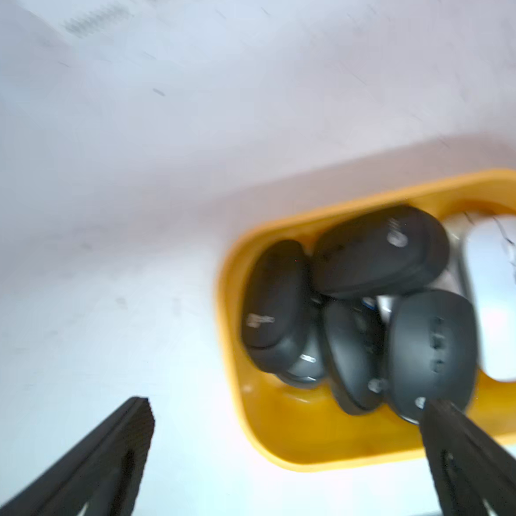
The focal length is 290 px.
If the gripper moves 0.2m in the direction it points, is it still short of the black mouse seen at (432, 332), or not? Format: JSON
Answer: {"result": false}
left/right distance from the fingertips to the black mouse seen at (432, 332)
I need it in m. Format: JSON Positive means right.
Answer: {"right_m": 0.100}
How far across, left or right, is the white mouse seen at (511, 288) from the jaws? I need it in m. Format: JSON Use signs: + is right.
Answer: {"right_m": 0.156}
How far must you still advance to be level with the white mouse seen at (511, 288)? I need it in m. Format: JSON
Answer: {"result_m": 0.105}
